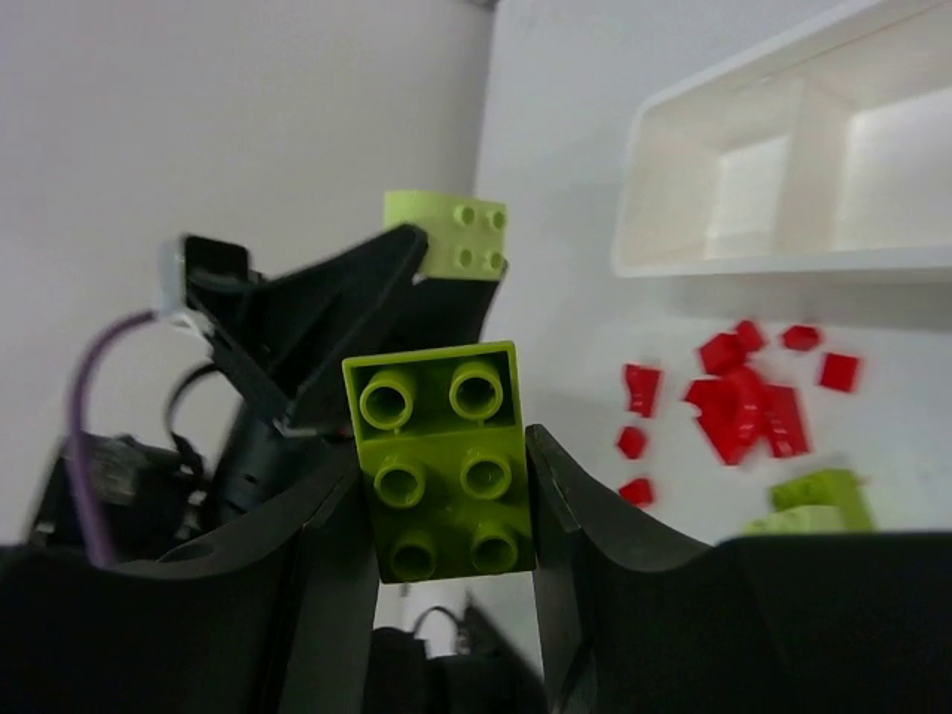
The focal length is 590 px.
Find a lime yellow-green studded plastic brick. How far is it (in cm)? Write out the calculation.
Pixel: (435, 412)
Endpoints: (428, 349), (451, 576)
Size in the image = sqrt((451 - 428)^2 + (576 - 349)^2) = 228 px
Physical size ≈ 4.7 cm
Depth = focal length * physical size / size in the image = 590 * 4.7 / 228 = 12.2 cm
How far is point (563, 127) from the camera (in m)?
0.54
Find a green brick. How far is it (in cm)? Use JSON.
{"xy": [830, 487], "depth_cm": 23.9}
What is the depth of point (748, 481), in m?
0.30
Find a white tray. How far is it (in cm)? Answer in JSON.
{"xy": [801, 156], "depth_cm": 25.4}
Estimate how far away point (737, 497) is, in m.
0.31
